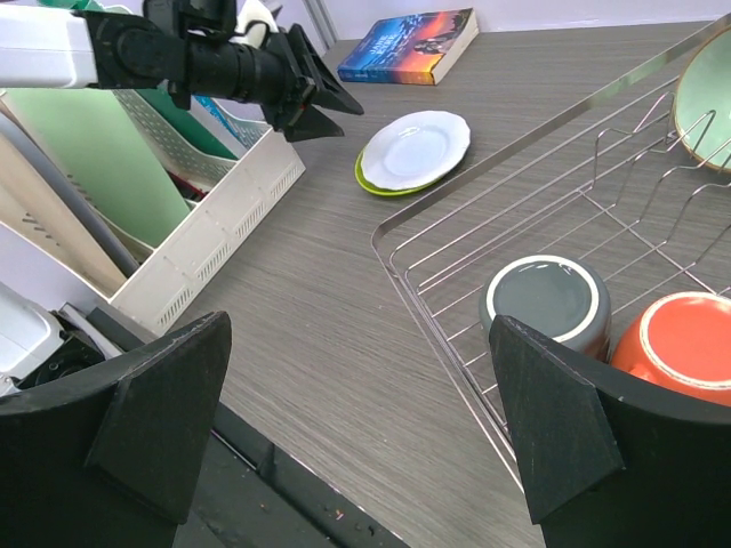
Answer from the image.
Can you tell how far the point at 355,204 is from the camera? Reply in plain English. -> 23.6 in or so.
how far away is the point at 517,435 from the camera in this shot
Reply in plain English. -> It's about 4.9 in away.
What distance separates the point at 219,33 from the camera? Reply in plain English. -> That's 16.6 in.
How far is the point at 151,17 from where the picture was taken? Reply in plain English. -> I'd say 15.7 in.
